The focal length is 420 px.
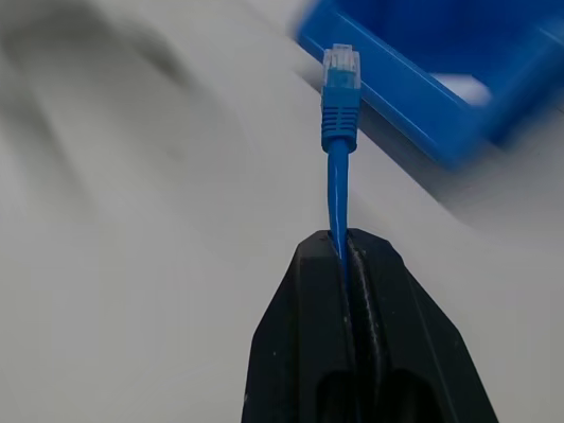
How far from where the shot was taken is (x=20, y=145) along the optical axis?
0.681 feet

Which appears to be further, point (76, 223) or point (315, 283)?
point (76, 223)

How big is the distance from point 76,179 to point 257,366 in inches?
6.72

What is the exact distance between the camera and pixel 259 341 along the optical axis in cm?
6.4

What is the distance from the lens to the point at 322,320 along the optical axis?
0.063 m

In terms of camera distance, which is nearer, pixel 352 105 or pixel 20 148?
pixel 352 105

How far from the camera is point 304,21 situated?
0.221 meters

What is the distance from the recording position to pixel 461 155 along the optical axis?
0.615 feet

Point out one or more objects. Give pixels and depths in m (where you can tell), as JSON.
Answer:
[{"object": "blue cable", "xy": [336, 179]}, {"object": "bin", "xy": [387, 47], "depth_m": 0.209}]

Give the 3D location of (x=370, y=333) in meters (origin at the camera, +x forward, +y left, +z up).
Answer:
(0.064, -0.014, -0.019)

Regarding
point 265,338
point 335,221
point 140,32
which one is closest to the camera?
point 265,338

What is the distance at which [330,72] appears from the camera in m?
0.113

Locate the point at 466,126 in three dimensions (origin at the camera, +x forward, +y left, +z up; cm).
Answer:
(18.5, -8.4, 3.8)

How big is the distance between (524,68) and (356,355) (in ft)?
0.534

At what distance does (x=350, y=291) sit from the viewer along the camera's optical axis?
0.075 meters

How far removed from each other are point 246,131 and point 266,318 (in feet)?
0.566

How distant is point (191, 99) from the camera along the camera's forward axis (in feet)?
0.789
